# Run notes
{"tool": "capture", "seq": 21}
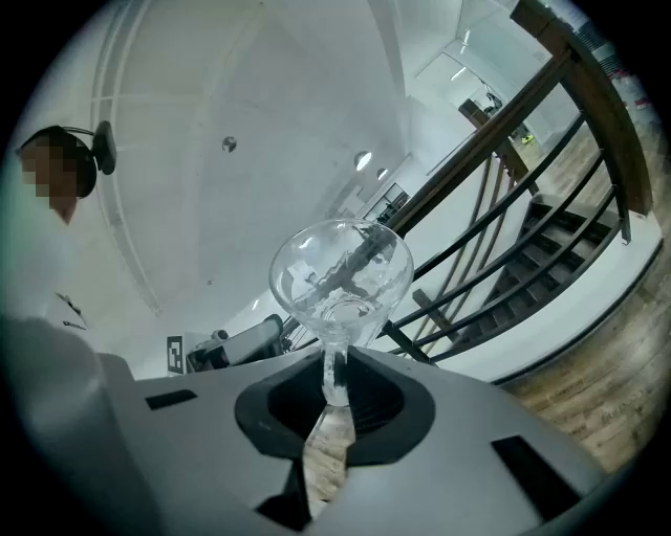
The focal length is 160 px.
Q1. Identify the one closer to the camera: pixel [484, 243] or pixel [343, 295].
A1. pixel [343, 295]

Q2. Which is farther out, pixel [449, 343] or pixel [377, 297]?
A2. pixel [449, 343]

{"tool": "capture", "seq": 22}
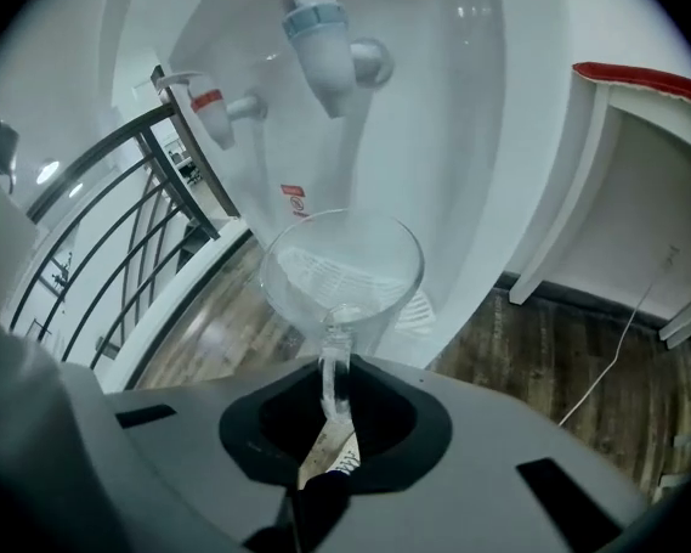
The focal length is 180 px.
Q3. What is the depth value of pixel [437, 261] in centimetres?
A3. 14.0

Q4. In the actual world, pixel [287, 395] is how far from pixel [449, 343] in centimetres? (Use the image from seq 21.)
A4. 304.9

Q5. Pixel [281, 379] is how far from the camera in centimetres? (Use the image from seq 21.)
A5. 6.4

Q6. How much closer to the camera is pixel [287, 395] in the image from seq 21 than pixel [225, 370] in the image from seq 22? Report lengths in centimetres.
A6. 60.2

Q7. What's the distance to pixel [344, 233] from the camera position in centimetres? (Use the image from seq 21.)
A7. 12.5

